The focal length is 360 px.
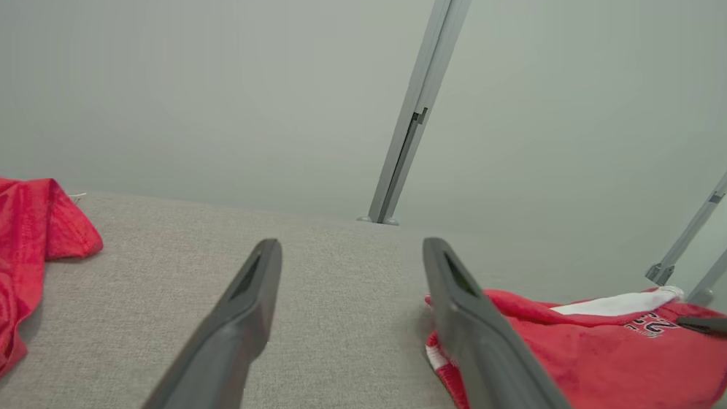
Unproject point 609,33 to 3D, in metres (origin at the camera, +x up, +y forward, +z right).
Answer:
(0.363, 0.762, 0.520)

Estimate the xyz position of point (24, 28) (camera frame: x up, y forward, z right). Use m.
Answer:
(0.263, 0.517, -0.505)

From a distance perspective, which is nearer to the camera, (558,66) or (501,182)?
(558,66)

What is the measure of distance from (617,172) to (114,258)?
43.44 inches

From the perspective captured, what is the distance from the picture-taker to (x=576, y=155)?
89.0 centimetres

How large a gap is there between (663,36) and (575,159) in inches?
12.45

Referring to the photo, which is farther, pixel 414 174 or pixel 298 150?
pixel 414 174

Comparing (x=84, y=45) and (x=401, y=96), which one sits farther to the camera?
(x=401, y=96)

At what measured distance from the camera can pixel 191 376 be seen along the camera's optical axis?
0.06 m

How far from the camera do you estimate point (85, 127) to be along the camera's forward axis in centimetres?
59.5

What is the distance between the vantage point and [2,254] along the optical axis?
0.24 m

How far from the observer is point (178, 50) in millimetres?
586

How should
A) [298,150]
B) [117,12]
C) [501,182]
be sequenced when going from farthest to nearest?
[501,182] → [298,150] → [117,12]

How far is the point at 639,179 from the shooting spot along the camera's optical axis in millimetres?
974

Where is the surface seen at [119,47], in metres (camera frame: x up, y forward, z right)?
(0.247, 0.562, -0.385)

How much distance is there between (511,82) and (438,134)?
185mm

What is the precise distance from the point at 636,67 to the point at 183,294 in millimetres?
1006

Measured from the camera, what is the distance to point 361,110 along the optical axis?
2.338 ft

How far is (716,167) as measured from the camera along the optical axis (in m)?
1.03

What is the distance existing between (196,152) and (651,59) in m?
1.00

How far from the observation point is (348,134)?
28.66 inches

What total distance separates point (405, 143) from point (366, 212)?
6.91 inches

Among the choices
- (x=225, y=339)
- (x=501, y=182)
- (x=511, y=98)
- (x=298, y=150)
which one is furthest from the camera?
(x=501, y=182)
